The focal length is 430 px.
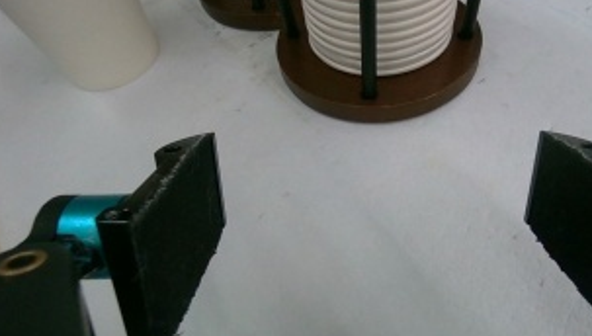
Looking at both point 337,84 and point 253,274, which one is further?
point 337,84

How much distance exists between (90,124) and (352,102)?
0.457 ft

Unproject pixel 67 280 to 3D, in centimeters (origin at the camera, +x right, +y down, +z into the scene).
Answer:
(-3.3, 1.6, 6.5)

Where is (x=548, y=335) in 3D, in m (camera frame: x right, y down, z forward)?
(0.083, 0.055, 0.130)

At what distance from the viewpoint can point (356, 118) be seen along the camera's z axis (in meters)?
0.199

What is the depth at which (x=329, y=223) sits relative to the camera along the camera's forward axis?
0.172 m

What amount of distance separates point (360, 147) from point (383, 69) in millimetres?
40

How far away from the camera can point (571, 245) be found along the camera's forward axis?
0.087 meters

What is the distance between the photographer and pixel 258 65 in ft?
0.792

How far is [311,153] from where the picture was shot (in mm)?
196

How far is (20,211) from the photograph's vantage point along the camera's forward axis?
207mm

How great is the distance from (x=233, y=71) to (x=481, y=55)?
13.5 centimetres

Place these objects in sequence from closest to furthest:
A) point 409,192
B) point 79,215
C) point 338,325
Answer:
point 79,215 → point 338,325 → point 409,192

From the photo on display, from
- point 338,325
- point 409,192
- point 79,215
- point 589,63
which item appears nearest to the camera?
point 79,215

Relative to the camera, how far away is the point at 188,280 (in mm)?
94

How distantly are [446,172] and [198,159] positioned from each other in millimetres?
114

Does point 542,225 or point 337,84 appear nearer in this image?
point 542,225

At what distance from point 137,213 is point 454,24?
0.642 ft

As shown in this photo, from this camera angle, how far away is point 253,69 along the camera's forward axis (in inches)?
9.48

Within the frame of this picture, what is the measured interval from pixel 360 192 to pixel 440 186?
0.111 ft

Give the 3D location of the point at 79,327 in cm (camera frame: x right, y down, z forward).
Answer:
(-2.8, 2.1, 5.7)

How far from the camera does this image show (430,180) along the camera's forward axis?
176 mm

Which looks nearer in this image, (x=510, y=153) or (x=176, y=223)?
(x=176, y=223)
